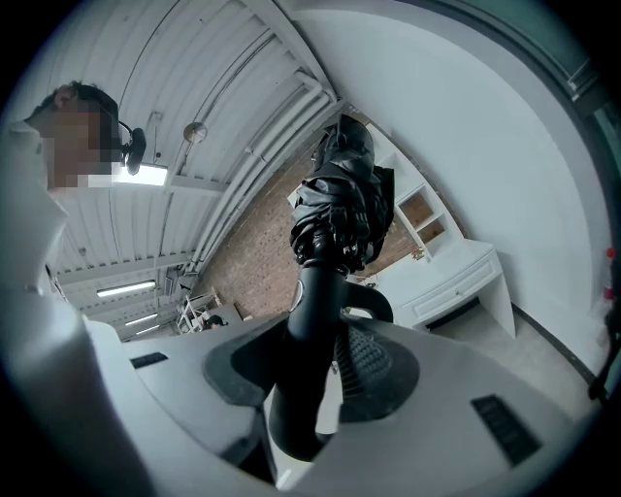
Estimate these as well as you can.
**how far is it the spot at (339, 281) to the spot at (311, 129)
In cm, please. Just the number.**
207.8

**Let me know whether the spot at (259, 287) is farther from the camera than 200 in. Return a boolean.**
false

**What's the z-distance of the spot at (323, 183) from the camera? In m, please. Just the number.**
0.106

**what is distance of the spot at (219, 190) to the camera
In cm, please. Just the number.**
183.1

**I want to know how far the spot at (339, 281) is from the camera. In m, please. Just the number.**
0.100

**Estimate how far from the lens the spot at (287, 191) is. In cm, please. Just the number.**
180.8

